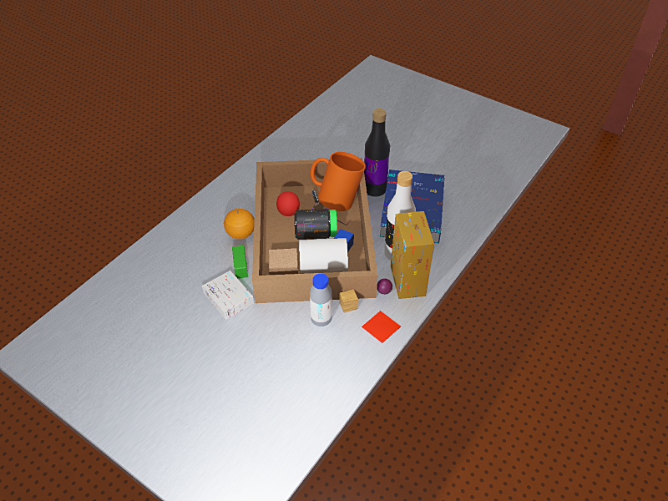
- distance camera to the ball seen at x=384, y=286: 138 cm.
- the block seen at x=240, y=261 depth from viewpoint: 142 cm.
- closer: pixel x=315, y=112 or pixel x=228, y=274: Pixel x=228, y=274.
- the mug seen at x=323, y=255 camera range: 138 cm.
